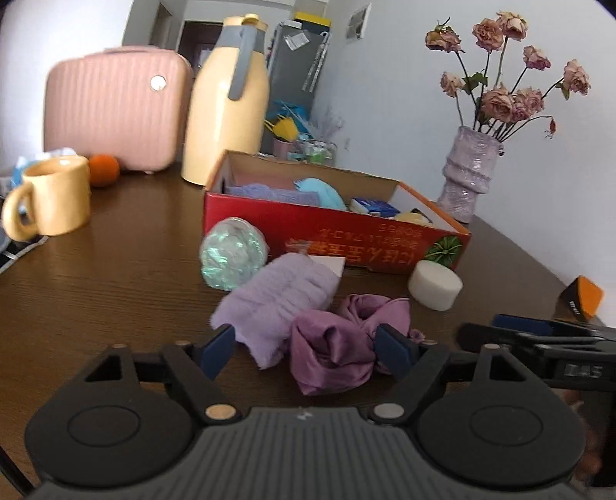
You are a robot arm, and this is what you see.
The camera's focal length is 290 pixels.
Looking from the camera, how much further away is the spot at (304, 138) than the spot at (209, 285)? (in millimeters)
2020 mm.
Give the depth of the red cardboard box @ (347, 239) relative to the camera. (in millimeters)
301 mm.
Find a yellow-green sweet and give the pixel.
No yellow-green sweet in view.
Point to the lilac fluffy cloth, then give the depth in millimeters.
(277, 300), 199 mm
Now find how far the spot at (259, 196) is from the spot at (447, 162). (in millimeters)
546 mm.
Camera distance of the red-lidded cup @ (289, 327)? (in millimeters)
No red-lidded cup in this image.
